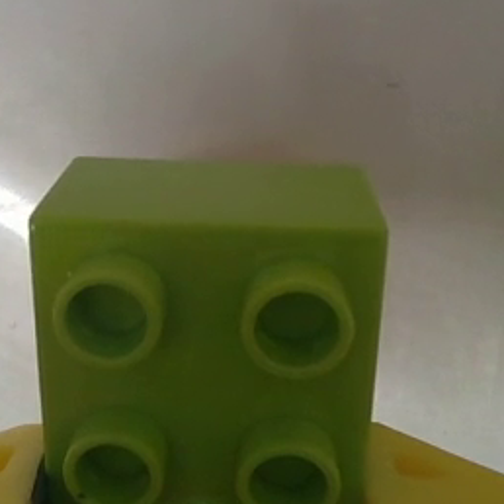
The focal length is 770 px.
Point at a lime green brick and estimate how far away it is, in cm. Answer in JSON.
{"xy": [211, 294], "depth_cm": 7.2}
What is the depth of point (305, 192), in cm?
7.9
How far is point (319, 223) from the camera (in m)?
0.070
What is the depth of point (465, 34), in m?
0.115
